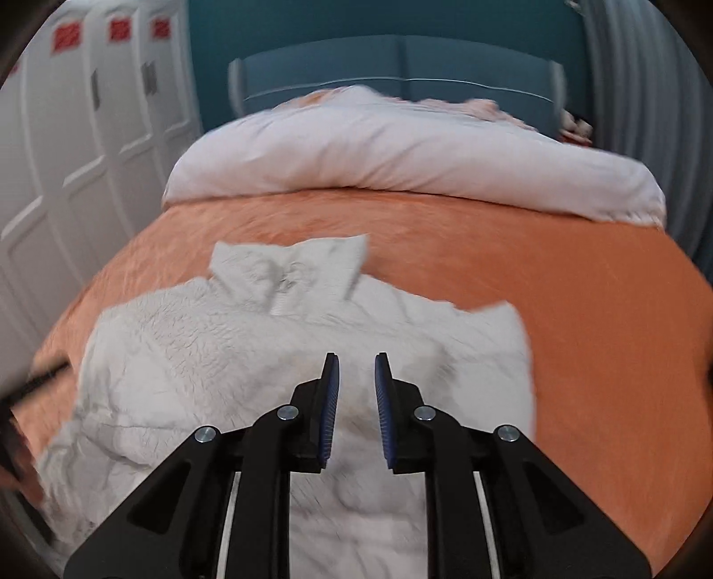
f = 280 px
the spot at pixel (547, 92) or the spot at pixel (236, 206) nearer camera:
the spot at pixel (236, 206)
the spot at pixel (250, 153) z distance from camera:
24 inches
the spot at pixel (205, 186) depth (from camera):
27 inches
farther from viewpoint the spot at pixel (424, 64) vs the spot at pixel (578, 284):
the spot at pixel (424, 64)
distance between the spot at pixel (424, 64) and the spot at pixel (205, 186):
49 inches
the spot at pixel (431, 274) z distance from camera:
14 inches
